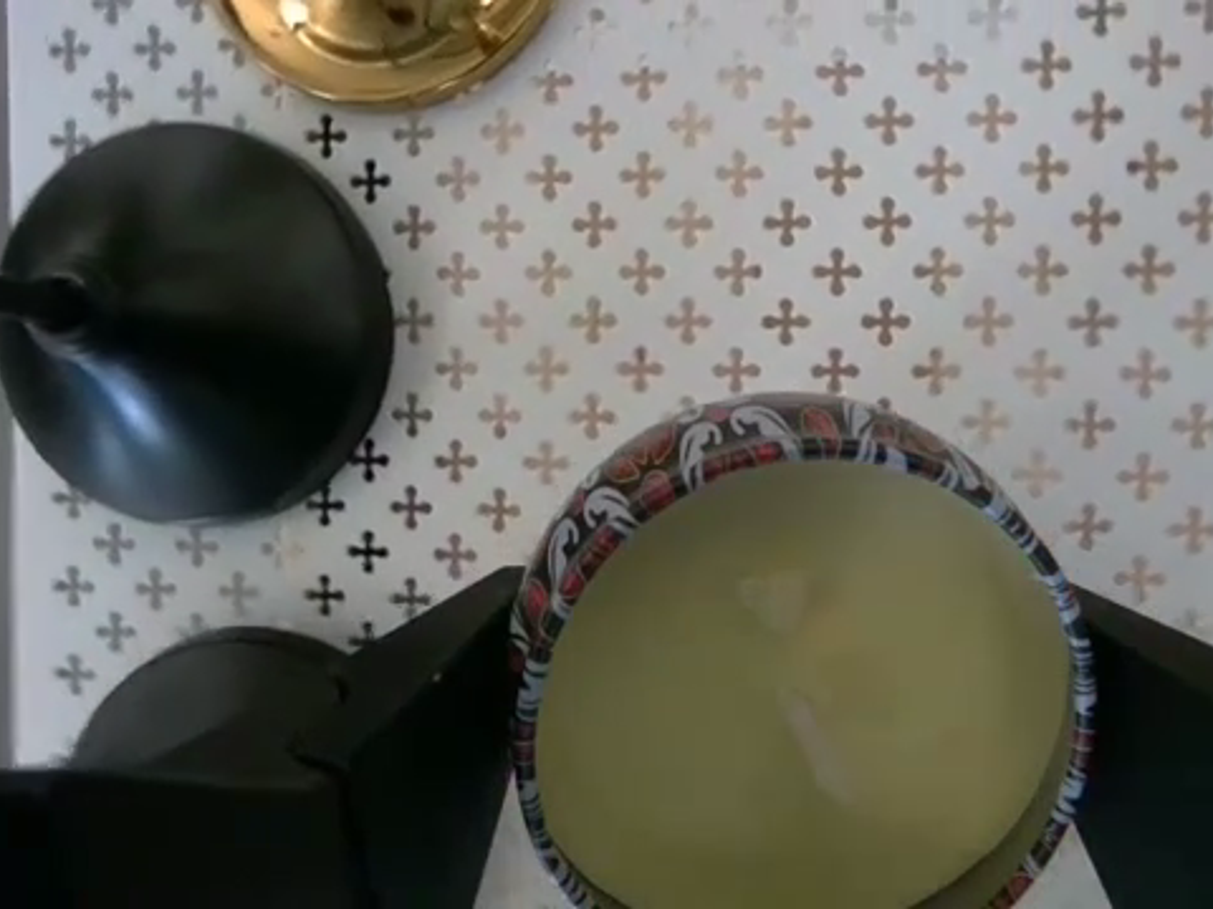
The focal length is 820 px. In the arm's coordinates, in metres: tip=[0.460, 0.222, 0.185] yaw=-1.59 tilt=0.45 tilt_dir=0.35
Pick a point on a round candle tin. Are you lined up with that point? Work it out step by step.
Round candle tin: pixel (797, 683)
Going straight down, the gripper lands at: (779, 605)
Offset right in the image: about 0.003 m
Offset up in the image: about -0.009 m
Image right, in the arm's axes = (cos(yaw), sin(yaw)) = (cos(-1.59), sin(-1.59)) = (-0.019, -1.000)
Image up, in the arm's axes = (-sin(yaw), cos(yaw)) = (1.000, -0.019)
Move = offset right * image right + offset up * image up = 0.003 * (-0.019, -1.000) + (-0.009) * (1.000, -0.019) = (-0.009, -0.003) m
New position = tip + move = (0.460, 0.222) + (-0.009, -0.003) = (0.451, 0.219) m
Distance to move = sqrt((-0.009)^2 + (-0.003)^2) = 0.009 m
Lined up (within 0.02 m)? 0.009 < 0.02, so yes
